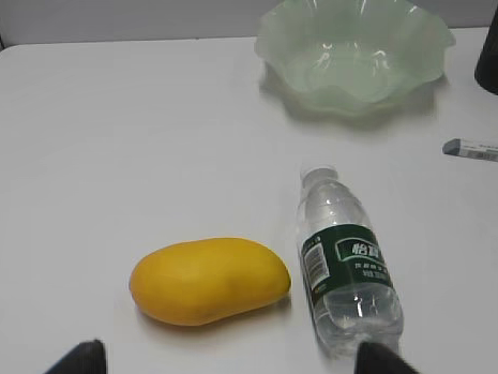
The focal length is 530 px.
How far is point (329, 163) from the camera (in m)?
0.521
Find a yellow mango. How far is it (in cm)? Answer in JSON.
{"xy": [207, 280], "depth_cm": 37.0}
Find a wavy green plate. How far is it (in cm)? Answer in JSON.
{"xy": [353, 49], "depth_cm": 64.6}
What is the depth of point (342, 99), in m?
0.540
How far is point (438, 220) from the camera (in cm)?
46.5
